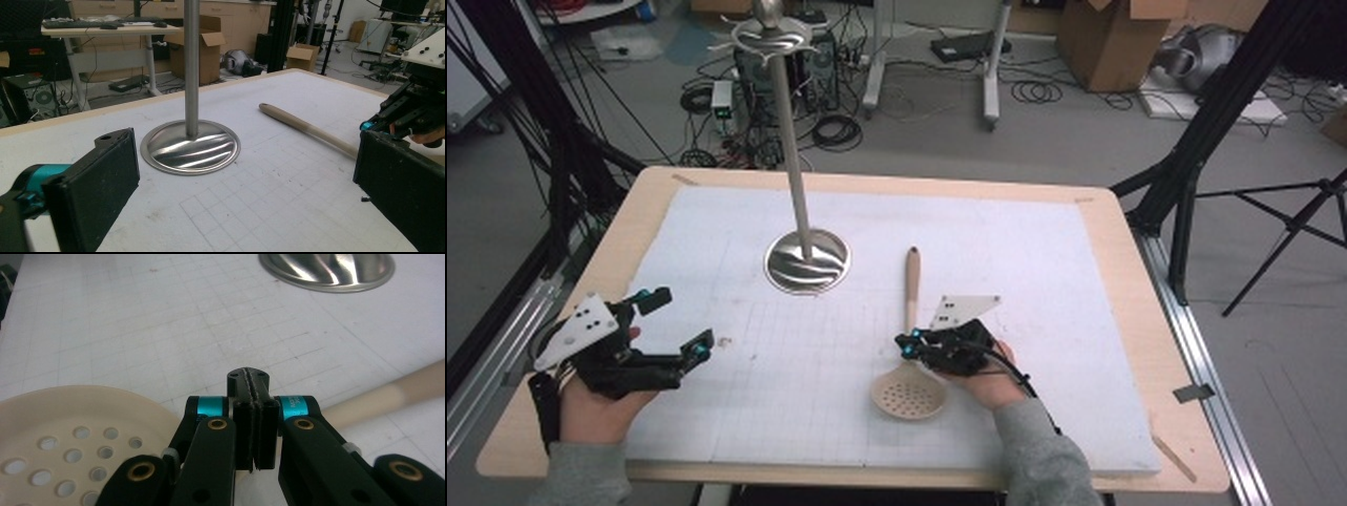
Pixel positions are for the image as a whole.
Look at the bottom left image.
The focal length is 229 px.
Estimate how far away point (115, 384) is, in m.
0.158
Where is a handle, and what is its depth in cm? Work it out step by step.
Pixel: (388, 393)
Endpoints: (383, 385), (394, 411)
Size in the image = √((394 − 383)² + (411 − 385)²) = 28 px
Physical size ≈ 1.8 cm
Distance from the camera = focal length × physical size / size in the image = 229 × 1.8 / 28 = 14.7 cm
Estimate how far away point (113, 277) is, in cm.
24.9
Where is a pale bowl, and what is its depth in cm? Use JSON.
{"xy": [63, 438], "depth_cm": 13.5}
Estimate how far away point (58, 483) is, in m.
0.119
